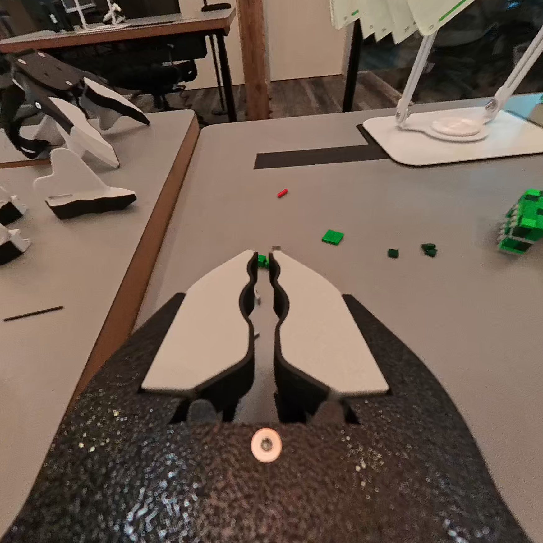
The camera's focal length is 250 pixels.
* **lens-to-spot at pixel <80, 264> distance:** 200mm.
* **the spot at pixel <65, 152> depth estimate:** 214mm.
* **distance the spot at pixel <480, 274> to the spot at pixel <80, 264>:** 329mm.
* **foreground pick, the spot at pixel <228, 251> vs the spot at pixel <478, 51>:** The spot at pixel <228, 251>.
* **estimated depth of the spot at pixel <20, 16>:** 2598mm.
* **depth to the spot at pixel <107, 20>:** 1355mm.
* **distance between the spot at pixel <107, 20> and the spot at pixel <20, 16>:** 2582mm.
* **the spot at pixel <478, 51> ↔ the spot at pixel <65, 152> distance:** 3468mm.
